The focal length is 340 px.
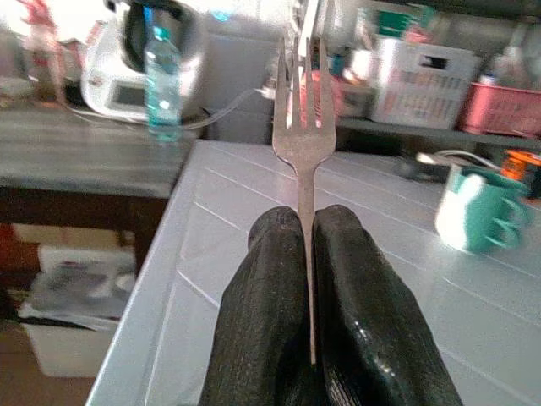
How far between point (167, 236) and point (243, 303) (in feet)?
1.095

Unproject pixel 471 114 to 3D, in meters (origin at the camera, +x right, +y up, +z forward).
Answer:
(0.524, 0.213, 0.882)

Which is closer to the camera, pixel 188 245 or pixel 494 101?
pixel 188 245

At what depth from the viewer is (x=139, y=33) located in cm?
81.2

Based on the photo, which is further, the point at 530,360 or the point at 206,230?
the point at 206,230

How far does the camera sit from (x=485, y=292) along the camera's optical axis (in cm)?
35.6

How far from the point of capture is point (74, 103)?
0.990 metres

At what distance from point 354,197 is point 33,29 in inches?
36.18

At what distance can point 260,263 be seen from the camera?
0.228 ft

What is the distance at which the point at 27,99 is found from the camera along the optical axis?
92.2 centimetres

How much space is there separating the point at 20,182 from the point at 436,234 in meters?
0.594

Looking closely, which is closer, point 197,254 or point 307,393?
point 307,393

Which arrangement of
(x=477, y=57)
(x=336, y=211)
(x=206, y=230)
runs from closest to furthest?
(x=336, y=211), (x=206, y=230), (x=477, y=57)

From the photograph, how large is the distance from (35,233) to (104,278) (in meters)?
0.274

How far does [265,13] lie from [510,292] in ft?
3.256

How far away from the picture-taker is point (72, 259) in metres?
1.041

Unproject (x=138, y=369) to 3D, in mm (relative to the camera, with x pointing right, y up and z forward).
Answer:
(-84, -110, 216)

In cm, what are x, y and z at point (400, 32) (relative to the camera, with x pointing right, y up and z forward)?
(38.0, 47.7, 98.9)

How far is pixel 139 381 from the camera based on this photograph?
207mm

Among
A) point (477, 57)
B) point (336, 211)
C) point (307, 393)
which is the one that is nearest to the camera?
point (307, 393)

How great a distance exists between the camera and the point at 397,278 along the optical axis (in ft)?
0.222

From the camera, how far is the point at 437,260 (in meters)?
0.403

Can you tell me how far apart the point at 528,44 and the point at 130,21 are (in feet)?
3.850
